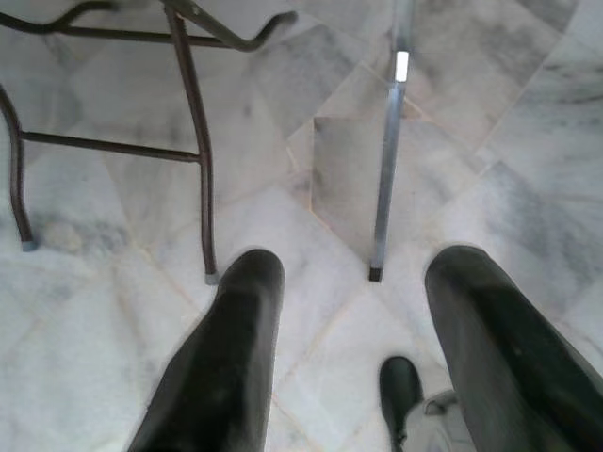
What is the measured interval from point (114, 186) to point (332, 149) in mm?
462

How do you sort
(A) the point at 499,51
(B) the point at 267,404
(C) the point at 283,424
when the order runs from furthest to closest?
(A) the point at 499,51
(C) the point at 283,424
(B) the point at 267,404

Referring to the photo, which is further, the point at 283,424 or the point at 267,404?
the point at 283,424

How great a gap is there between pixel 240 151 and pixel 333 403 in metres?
0.51

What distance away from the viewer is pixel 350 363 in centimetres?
65.7

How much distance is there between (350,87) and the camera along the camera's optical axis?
79.9 centimetres

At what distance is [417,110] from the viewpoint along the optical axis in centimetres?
77.0

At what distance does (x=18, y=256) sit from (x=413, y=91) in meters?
0.89

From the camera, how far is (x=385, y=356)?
0.65 meters

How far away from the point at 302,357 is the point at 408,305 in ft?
0.68

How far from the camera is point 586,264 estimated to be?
0.66 metres

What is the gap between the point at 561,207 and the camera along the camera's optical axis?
693 millimetres

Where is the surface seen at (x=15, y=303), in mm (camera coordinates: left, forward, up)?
(576, 755, -153)

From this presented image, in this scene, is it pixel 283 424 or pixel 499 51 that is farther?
pixel 499 51

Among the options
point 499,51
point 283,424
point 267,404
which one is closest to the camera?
point 267,404

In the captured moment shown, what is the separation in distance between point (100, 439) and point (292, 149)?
64.5 cm

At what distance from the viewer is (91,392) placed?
27.36 inches

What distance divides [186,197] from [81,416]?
44.7 centimetres

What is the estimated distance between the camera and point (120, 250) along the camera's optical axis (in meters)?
0.76

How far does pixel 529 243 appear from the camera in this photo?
68.1cm

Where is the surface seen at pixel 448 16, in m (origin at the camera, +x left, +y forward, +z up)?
(-0.321, 0.824, 0.463)

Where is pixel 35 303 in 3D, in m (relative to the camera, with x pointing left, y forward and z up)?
(0.532, 0.750, -0.151)
